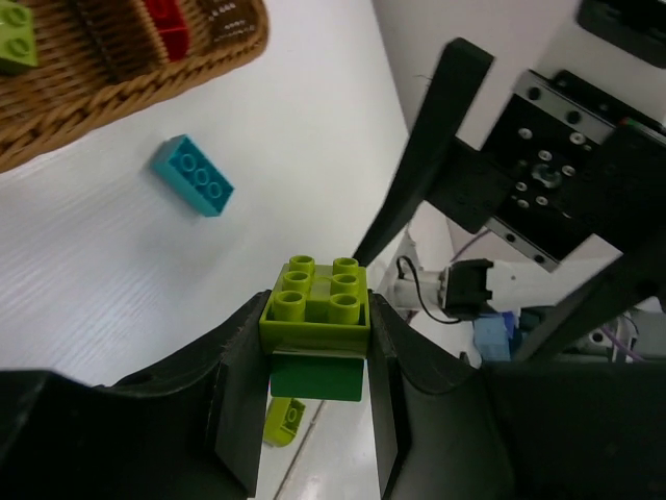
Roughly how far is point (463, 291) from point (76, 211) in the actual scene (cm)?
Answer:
48.8cm
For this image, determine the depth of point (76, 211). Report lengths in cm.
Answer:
26.6cm
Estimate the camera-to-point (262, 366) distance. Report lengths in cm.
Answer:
12.1cm
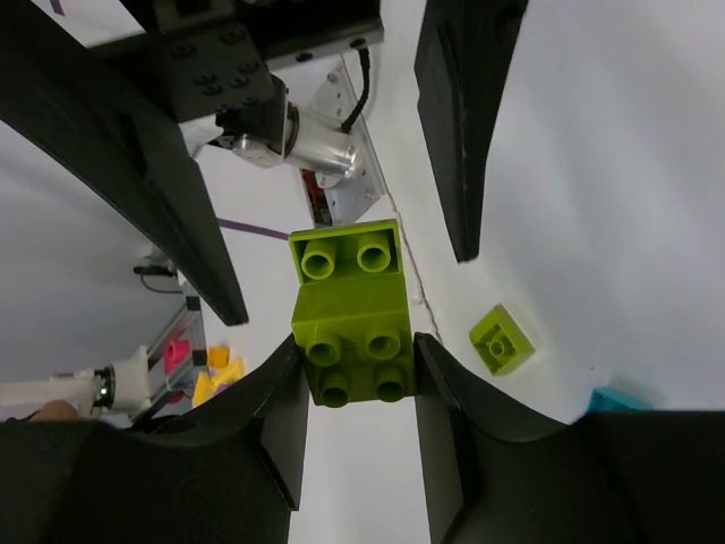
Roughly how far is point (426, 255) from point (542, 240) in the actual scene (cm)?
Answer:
11.9cm
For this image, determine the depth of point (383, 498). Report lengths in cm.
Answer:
44.6cm
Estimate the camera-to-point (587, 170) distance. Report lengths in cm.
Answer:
31.9cm
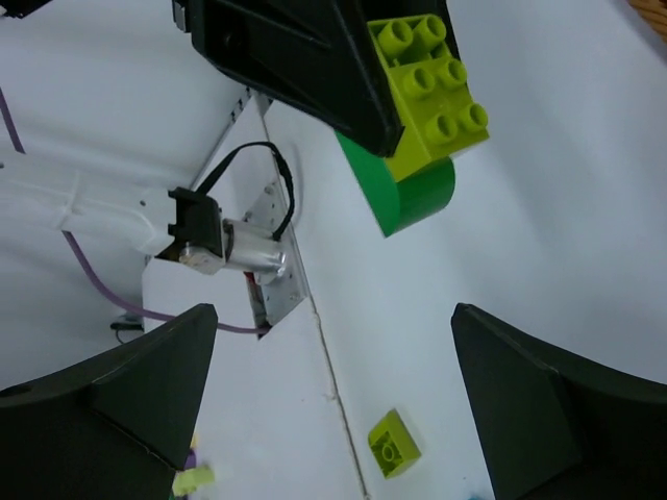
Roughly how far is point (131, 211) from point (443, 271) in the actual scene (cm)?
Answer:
32.0cm
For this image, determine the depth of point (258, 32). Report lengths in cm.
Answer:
14.5cm
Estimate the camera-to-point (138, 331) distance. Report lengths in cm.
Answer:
139.7cm
